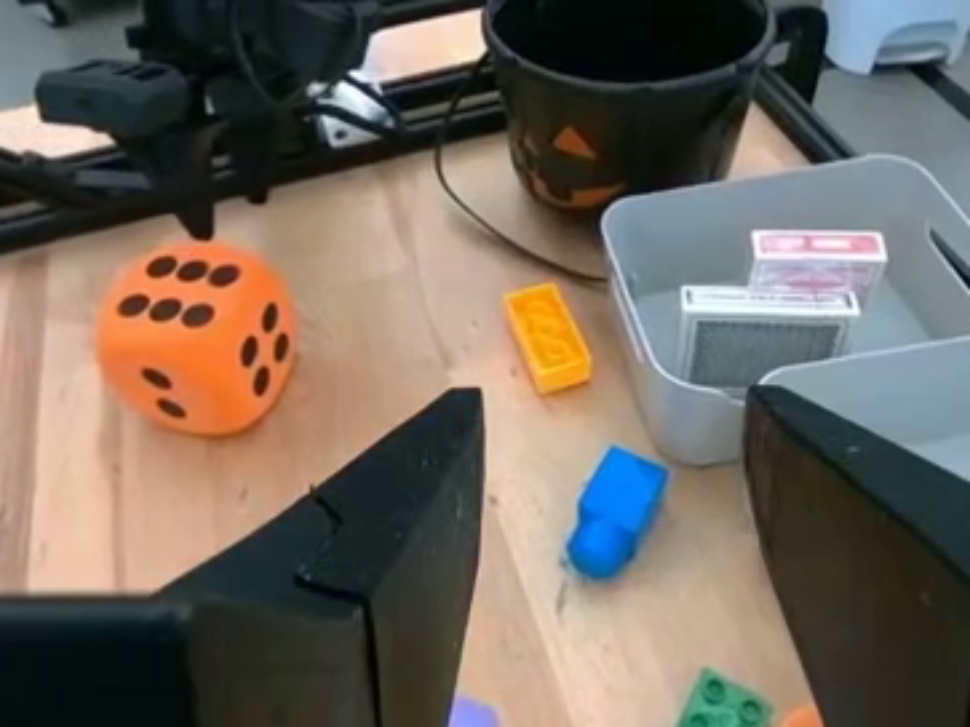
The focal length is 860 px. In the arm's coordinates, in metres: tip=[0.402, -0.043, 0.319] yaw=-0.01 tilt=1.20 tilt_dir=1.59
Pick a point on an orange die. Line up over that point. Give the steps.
Orange die: pixel (199, 322)
Where the gripper would land: below the image
Error right in the image: about -0.196 m
Error up in the image: about 0.239 m
Image right, in the arm's axes = (cos(yaw), sin(yaw)) = (cos(-0.01), sin(-0.01)) = (1.000, -0.010)
Image up, in the arm's axes = (-sin(yaw), cos(yaw)) = (0.010, 1.000)
Move = error right * image right + error up * image up = -0.196 * (1.000, -0.010) + 0.239 * (0.010, 1.000) = (-0.194, 0.241) m
Target = tip + move = (0.402, -0.043) + (-0.194, 0.241) = (0.208, 0.198) m
Length of the move = sqrt((-0.194)^2 + 0.241^2) = 0.309 m
Lined up before the move (within 0.02 m)? 0.309 >= 0.02, so no
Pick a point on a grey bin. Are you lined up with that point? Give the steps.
Grey bin: pixel (674, 231)
Where the gripper would land: below the image
Error right in the image: about 0.056 m
Error up in the image: about 0.324 m
Image right, in the arm's axes = (cos(yaw), sin(yaw)) = (cos(-0.01), sin(-0.01)) = (1.000, -0.010)
Image up, in the arm's axes = (-sin(yaw), cos(yaw)) = (0.010, 1.000)
Move = error right * image right + error up * image up = 0.056 * (1.000, -0.010) + 0.324 * (0.010, 1.000) = (0.059, 0.323) m
Target = tip + move = (0.402, -0.043) + (0.059, 0.323) = (0.461, 0.280) m
Length of the move = sqrt(0.059^2 + 0.323^2) = 0.328 m
Lined up (within 0.02 m)? 0.328 >= 0.02, so no
